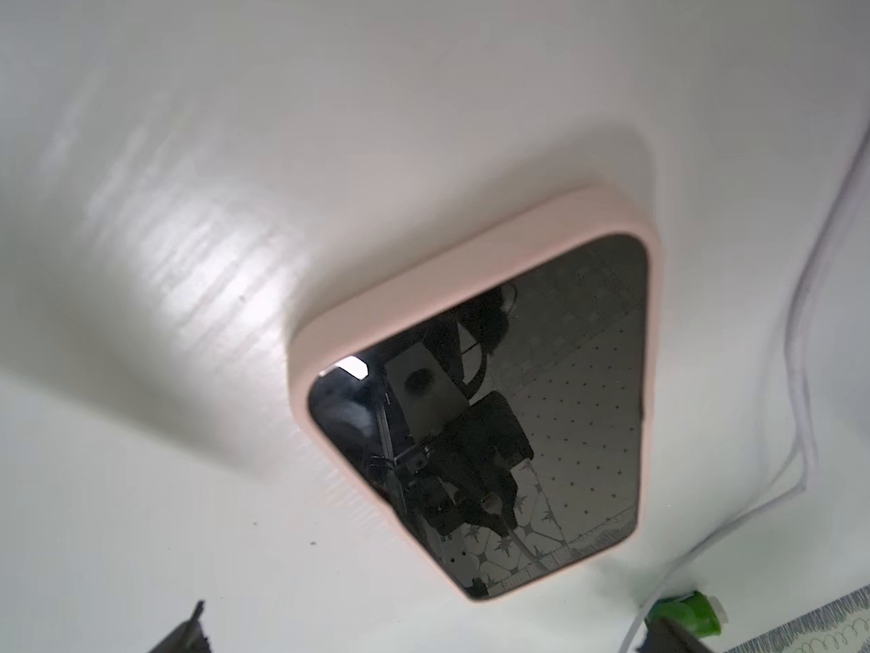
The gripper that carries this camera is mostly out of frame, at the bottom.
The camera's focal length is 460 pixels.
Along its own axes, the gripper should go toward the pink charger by 0.9 centimeters to the right and 4.4 centimeters up.
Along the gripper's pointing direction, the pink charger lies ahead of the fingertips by 2.5 centimeters.
